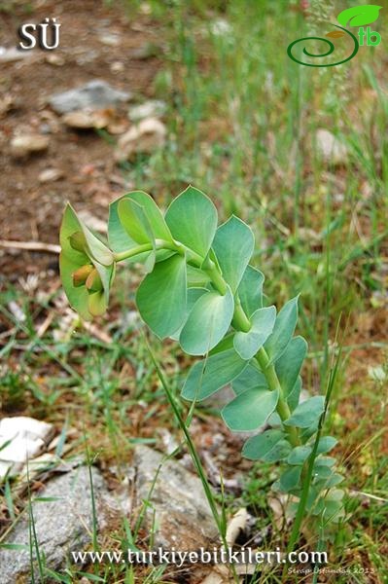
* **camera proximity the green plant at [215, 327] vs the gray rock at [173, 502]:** The green plant.
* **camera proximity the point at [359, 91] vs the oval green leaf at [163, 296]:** The oval green leaf at [163, 296].
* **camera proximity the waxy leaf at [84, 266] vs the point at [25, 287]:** The waxy leaf at [84, 266].
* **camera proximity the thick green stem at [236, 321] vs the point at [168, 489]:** The thick green stem at [236, 321].
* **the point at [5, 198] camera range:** 123 centimetres.
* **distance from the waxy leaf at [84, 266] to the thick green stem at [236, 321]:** 11 centimetres.
